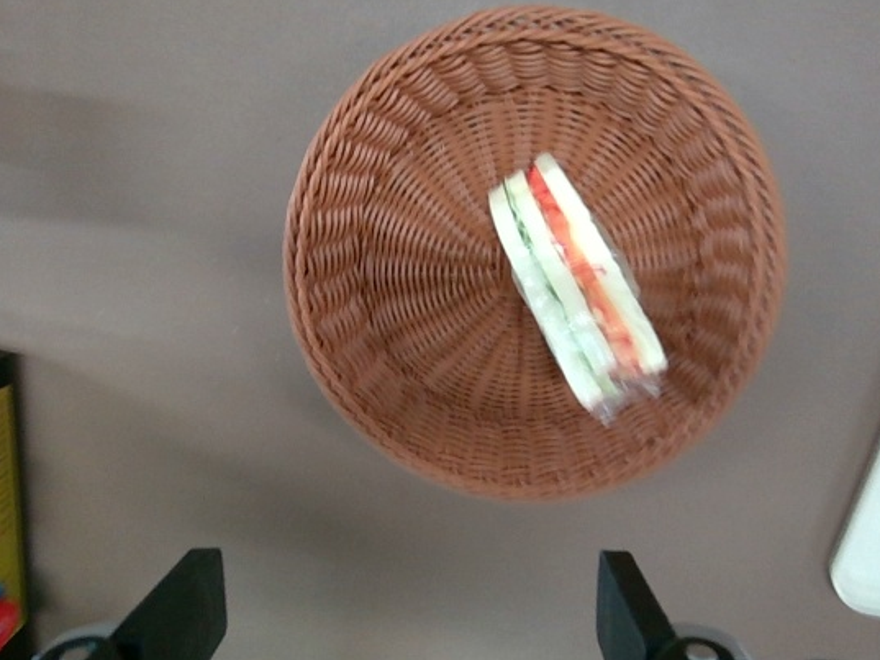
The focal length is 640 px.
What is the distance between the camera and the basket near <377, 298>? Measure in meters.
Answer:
0.434 meters.
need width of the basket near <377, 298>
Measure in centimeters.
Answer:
28.9 centimeters.
